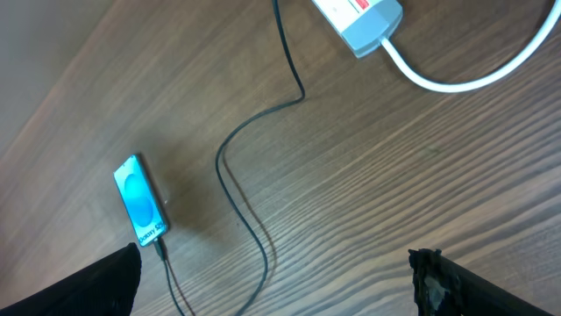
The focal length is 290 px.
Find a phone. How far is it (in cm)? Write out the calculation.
Pixel: (143, 205)
Opposite edges: (125, 160), (156, 238)
Size in the image = √((156 − 125)² + (238 − 160)²) = 84 px
Actual size ≈ 14.5 cm
Depth = focal length × actual size / size in the image = 290 × 14.5 / 84 = 50.1 cm
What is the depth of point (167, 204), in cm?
45.4
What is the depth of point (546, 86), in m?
0.260
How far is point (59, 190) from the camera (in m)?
0.591
